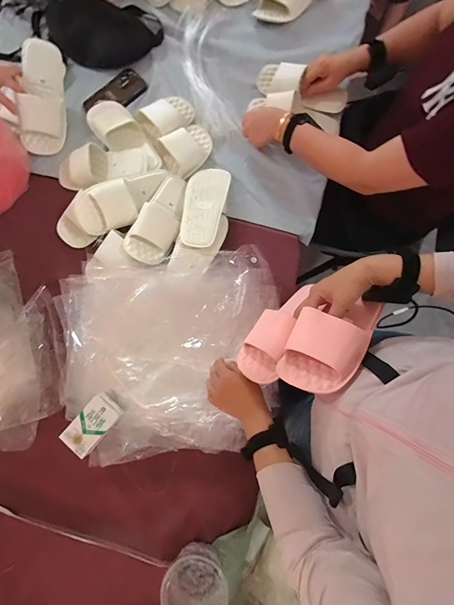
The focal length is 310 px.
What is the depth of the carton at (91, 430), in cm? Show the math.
Edge pixels: (117, 396), (70, 450)
True size across the line of sight ≈ 14.4 cm
Size in the image = √((117 - 70)² + (450 - 396)²) = 72 px
Distance = focal length × true size / size in the image = 310 × 14.4 / 72 = 62.0 cm
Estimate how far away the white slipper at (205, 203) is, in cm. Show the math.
Edge pixels: (212, 168), (192, 248)
True size across the line of sight ≈ 18.9 cm
Size in the image = √((212 - 192)² + (248 - 168)²) = 82 px
Distance = focal length × true size / size in the image = 310 × 18.9 / 82 = 71.5 cm
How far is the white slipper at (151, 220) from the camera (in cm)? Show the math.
Edge pixels: (184, 180), (137, 261)
True size across the line of sight ≈ 21.1 cm
Size in the image = √((184 - 137)² + (261 - 180)²) = 94 px
Distance = focal length × true size / size in the image = 310 × 21.1 / 94 = 69.6 cm
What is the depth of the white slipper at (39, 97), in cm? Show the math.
Edge pixels: (39, 38), (41, 156)
True size across the line of sight ≈ 27.8 cm
Size in the image = √((41 - 39)² + (156 - 38)²) = 118 px
Distance = focal length × true size / size in the image = 310 × 27.8 / 118 = 73.0 cm
